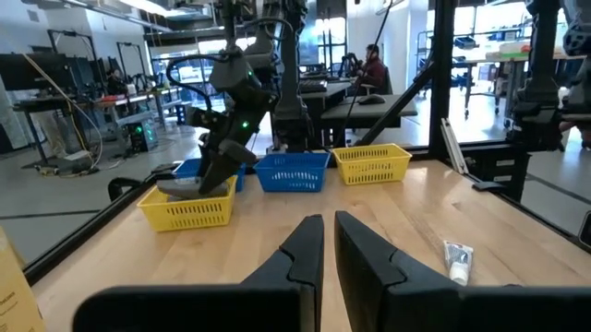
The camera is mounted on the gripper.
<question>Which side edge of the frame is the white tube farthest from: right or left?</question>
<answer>left</answer>
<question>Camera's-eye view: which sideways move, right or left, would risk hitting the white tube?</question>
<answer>right</answer>
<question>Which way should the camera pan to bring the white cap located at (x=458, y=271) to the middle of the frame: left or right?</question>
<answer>right</answer>
